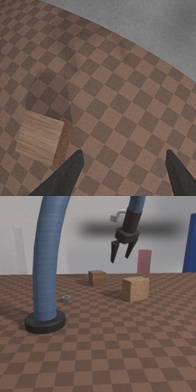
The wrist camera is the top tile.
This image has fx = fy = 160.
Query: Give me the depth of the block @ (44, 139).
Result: 18.5 cm
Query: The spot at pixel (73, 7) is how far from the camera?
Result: 155.8 cm
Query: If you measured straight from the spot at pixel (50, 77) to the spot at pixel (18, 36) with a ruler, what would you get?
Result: 14.3 cm
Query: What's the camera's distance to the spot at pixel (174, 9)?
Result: 152.8 cm
